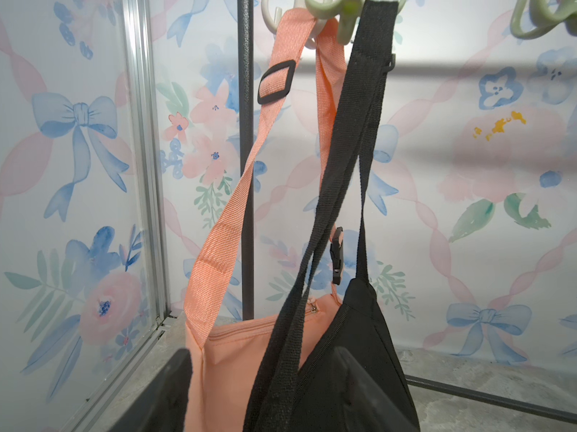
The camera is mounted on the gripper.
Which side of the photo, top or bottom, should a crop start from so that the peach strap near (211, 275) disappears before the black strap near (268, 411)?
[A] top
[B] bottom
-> [A]
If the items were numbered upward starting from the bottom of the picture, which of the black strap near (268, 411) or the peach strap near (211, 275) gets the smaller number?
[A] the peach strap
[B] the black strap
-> [B]
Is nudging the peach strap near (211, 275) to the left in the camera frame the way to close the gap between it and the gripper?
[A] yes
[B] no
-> [B]
